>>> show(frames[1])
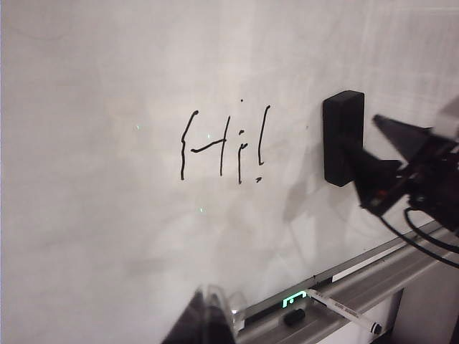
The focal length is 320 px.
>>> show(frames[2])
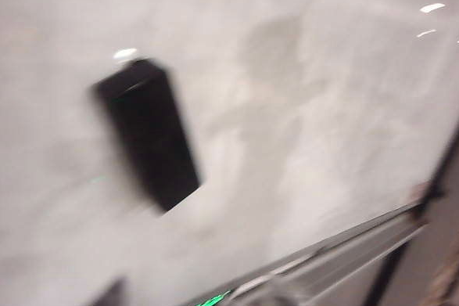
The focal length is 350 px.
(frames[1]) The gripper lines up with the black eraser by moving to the right.
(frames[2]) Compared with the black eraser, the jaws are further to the right in the image.
